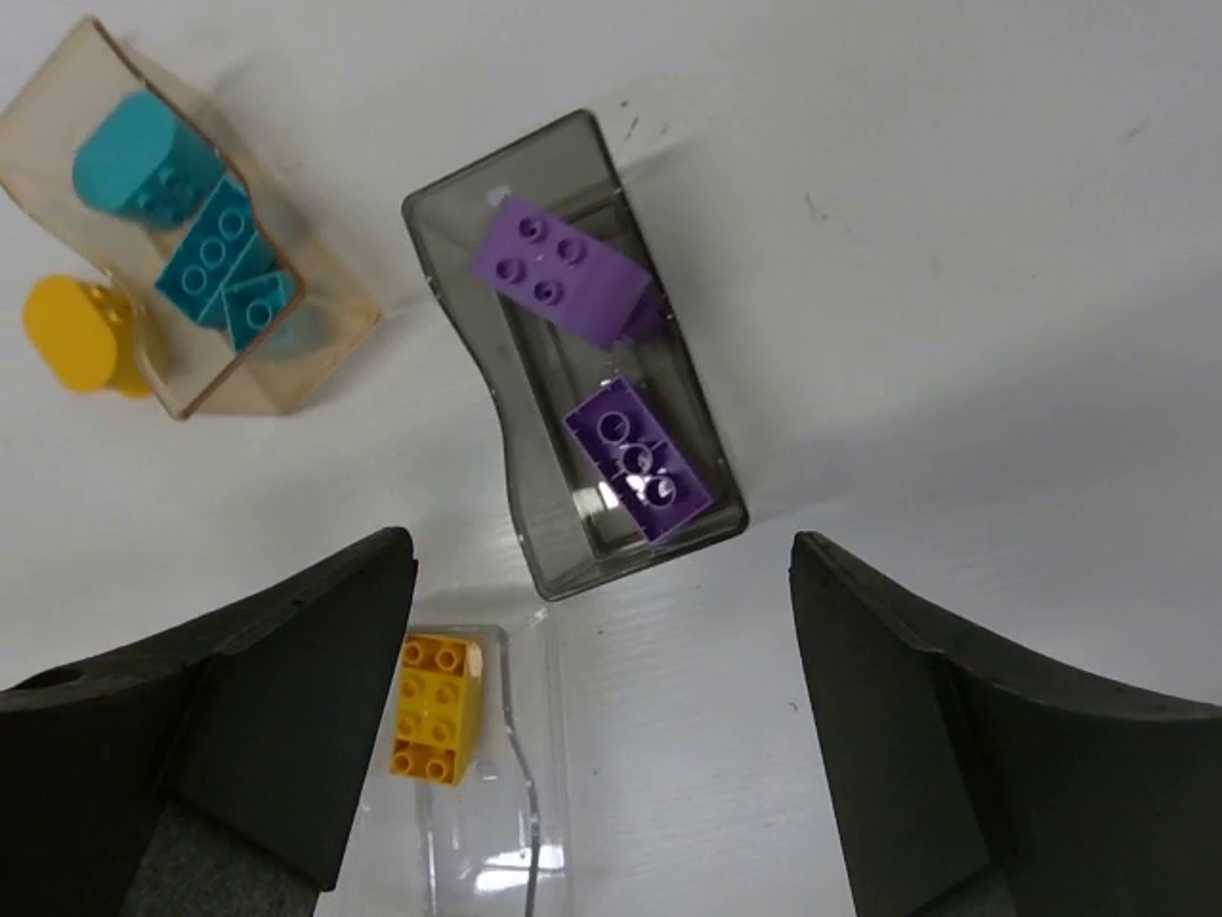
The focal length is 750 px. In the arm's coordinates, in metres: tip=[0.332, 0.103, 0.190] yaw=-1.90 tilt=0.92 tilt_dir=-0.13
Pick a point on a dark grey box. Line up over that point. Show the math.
Dark grey box: pixel (541, 459)
Going straight down, the gripper lands at: (717, 509)
Gap right in the image ≈ -0.071 m
Gap up in the image ≈ 0.020 m
Image right, in the arm's axes = (cos(yaw), sin(yaw)) = (cos(-1.90), sin(-1.90)) = (-0.323, -0.946)
Image up, in the arm's axes = (-sin(yaw), cos(yaw)) = (0.946, -0.323)
Move = gap right × image right + gap up × image up = -0.071 × (-0.323, -0.946) + 0.020 × (0.946, -0.323) = (0.042, 0.061) m
New position = tip + move = (0.332, 0.103) + (0.042, 0.061) = (0.374, 0.164) m
Distance to move = √(0.042² + 0.061²) = 0.074 m
Lined up before moving (within 0.02 m)? 0.074 ≥ 0.02, so no
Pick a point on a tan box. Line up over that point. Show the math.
Tan box: pixel (306, 325)
Going straight down, the gripper lands at: (717, 509)
Gap right in the image ≈ -0.178 m
Gap up in the image ≈ 0.080 m
Image right, in the arm's axes = (cos(yaw), sin(yaw)) = (cos(-1.90), sin(-1.90)) = (-0.323, -0.946)
Image up, in the arm's axes = (-sin(yaw), cos(yaw)) = (0.946, -0.323)
Move = gap right × image right + gap up × image up = -0.178 × (-0.323, -0.946) + 0.080 × (0.946, -0.323) = (0.133, 0.143) m
New position = tip + move = (0.332, 0.103) + (0.133, 0.143) = (0.465, 0.246) m
Distance to move = √(0.133² + 0.143²) = 0.195 m
Lined up before moving (within 0.02 m)? 0.195 ≥ 0.02, so no
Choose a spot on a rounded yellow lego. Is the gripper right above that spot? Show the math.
Rounded yellow lego: pixel (77, 329)
Going straight down, the gripper lands at: (717, 509)
Gap right in the image ≈ -0.299 m
Gap up in the image ≈ 0.082 m
Image right, in the arm's axes = (cos(yaw), sin(yaw)) = (cos(-1.90), sin(-1.90)) = (-0.323, -0.946)
Image up, in the arm's axes = (-sin(yaw), cos(yaw)) = (0.946, -0.323)
Move = gap right × image right + gap up × image up = -0.299 × (-0.323, -0.946) + 0.082 × (0.946, -0.323) = (0.174, 0.256) m
New position = tip + move = (0.332, 0.103) + (0.174, 0.256) = (0.506, 0.359) m
Distance to move = √(0.174² + 0.256²) = 0.310 m
Lined up (within 0.02 m)? 0.310 ≥ 0.02, so no
